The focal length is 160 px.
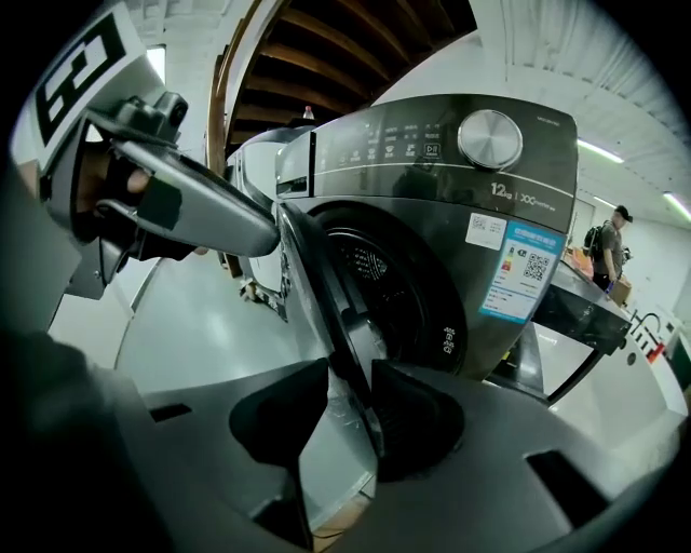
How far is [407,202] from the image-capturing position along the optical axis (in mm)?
192

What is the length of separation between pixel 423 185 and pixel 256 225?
0.19m

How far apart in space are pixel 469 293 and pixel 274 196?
0.80 metres

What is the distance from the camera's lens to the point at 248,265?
1.00 m

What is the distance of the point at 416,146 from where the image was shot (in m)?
0.16

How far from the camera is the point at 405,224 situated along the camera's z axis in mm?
204

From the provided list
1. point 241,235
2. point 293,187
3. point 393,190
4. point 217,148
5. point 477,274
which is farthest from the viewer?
point 217,148

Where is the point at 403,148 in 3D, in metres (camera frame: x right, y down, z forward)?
(0.070, -0.167, 0.169)

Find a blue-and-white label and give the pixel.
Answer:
(516, 270)

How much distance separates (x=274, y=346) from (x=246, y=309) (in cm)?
49.4

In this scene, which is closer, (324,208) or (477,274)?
(477,274)

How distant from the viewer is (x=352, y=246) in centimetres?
29.4

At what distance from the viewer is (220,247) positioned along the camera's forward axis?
0.08 meters

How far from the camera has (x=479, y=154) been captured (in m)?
0.11

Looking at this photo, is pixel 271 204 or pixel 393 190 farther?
pixel 271 204

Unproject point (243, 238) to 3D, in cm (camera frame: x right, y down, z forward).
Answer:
(-6.0, -2.4, 8.3)

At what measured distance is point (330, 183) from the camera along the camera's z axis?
26.7 centimetres

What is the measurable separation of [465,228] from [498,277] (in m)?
0.07
